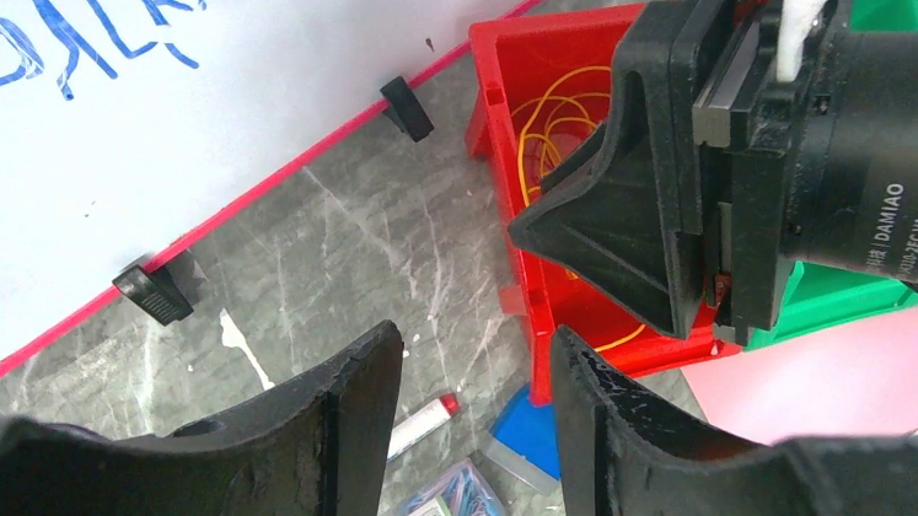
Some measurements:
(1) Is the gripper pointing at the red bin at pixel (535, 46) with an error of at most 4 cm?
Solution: yes
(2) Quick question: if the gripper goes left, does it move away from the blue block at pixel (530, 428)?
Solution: yes
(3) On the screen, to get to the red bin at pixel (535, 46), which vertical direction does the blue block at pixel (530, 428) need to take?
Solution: up
